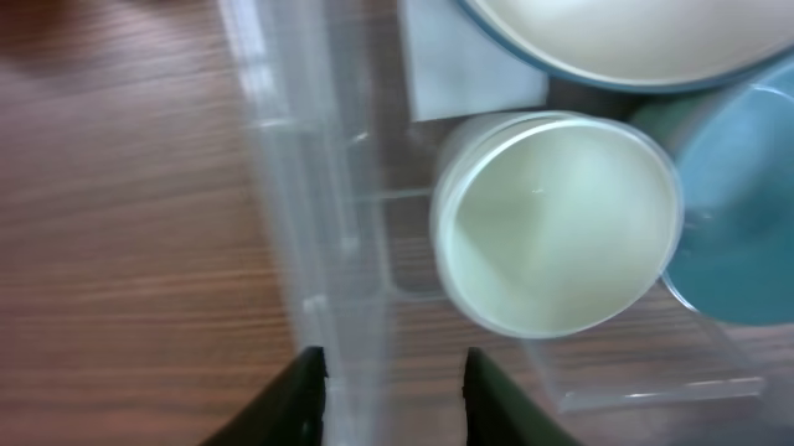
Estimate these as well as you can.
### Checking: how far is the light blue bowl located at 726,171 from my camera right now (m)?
Looks like 0.222 m.

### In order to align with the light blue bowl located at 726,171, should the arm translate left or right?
I'm going with right.

